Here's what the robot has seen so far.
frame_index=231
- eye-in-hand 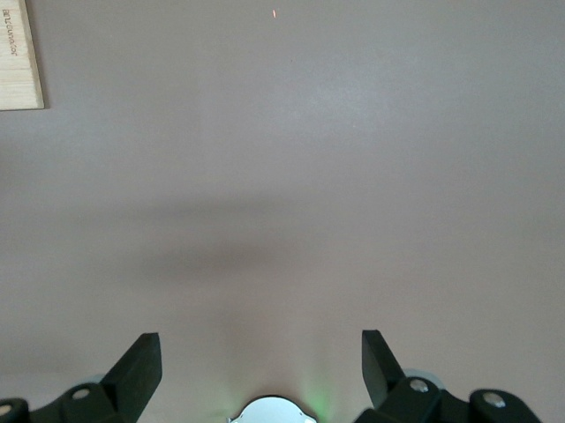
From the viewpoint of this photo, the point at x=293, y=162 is sixty-two centimetres away.
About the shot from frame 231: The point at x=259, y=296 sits sixty-eight centimetres from the camera.
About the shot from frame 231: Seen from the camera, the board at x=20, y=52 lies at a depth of fifty-eight centimetres.
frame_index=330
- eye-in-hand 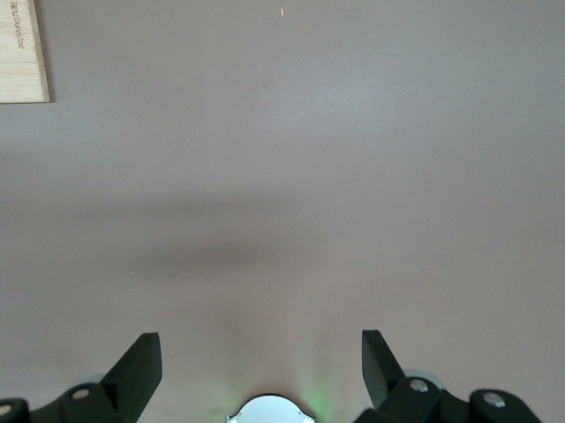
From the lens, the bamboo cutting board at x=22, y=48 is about fifty-eight centimetres away.
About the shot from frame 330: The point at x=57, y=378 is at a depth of seventy-three centimetres.
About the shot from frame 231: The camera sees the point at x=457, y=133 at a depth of sixty centimetres.
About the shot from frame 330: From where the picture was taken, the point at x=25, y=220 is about sixty-six centimetres away.
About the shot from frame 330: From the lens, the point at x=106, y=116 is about sixty-one centimetres away.
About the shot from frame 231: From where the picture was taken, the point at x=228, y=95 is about sixty centimetres away.
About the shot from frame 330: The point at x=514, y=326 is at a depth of sixty-eight centimetres.
